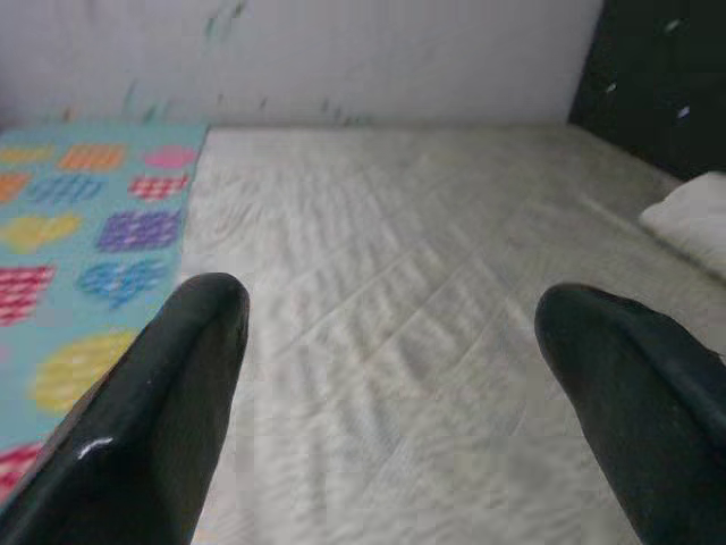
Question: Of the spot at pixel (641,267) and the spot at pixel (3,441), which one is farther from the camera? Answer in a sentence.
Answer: The spot at pixel (641,267) is more distant.

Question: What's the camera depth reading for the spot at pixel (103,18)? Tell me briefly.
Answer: About 42.6 inches from the camera.

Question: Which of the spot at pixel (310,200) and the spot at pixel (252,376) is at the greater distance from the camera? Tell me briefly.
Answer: Farther: the spot at pixel (310,200)

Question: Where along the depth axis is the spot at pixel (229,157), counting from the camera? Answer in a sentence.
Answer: The depth is 43.0 inches.

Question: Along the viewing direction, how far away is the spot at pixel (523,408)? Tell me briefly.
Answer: Roughly 21.2 inches.

